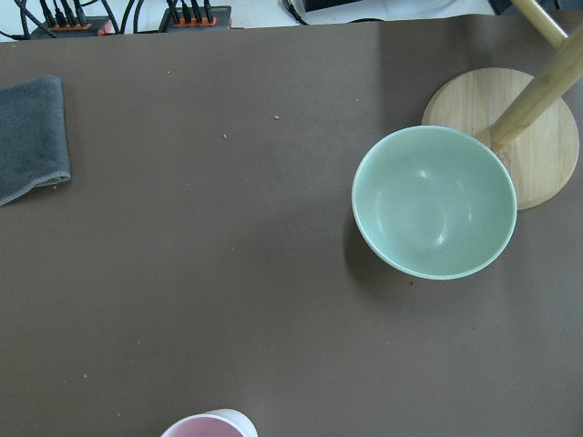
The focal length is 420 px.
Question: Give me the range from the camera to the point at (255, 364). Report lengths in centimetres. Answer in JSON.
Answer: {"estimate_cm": 37.5}

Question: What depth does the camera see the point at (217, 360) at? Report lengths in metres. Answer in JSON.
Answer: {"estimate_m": 0.378}

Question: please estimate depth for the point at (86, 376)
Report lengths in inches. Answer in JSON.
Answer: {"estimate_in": 14.9}

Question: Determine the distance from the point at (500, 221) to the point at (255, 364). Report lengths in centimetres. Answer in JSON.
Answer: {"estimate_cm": 24.4}

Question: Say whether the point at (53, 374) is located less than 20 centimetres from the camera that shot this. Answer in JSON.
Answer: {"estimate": false}

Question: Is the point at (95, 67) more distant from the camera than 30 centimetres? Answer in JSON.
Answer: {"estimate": true}

